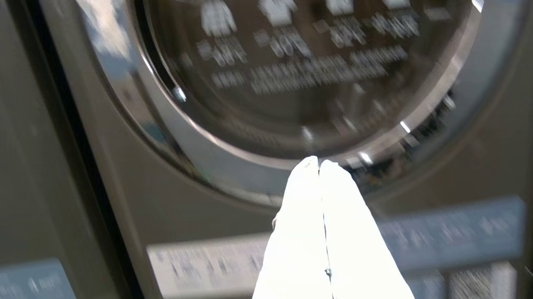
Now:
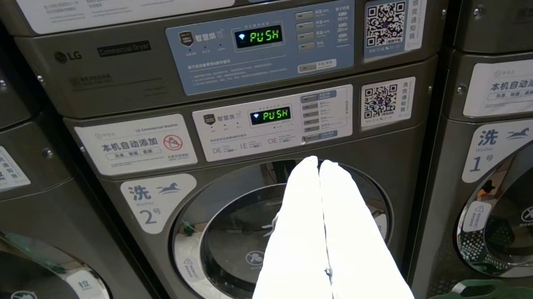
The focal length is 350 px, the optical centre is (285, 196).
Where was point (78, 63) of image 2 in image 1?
out of view
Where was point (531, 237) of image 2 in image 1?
out of view
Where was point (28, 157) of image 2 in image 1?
out of view
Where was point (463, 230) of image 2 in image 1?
out of view
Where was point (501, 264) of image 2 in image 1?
out of view
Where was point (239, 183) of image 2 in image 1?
out of view
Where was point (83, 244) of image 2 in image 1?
out of view
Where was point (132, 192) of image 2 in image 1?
out of view
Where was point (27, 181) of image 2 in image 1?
out of view
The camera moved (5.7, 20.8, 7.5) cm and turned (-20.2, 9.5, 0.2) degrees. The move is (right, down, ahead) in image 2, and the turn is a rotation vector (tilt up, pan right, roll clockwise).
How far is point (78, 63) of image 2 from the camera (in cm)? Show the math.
Same point in image 1: out of view, so can't triangulate
Depth ~ 50.3 cm
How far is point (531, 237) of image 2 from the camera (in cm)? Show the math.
Same point in image 1: out of view, so can't triangulate
Depth ~ 91.4 cm
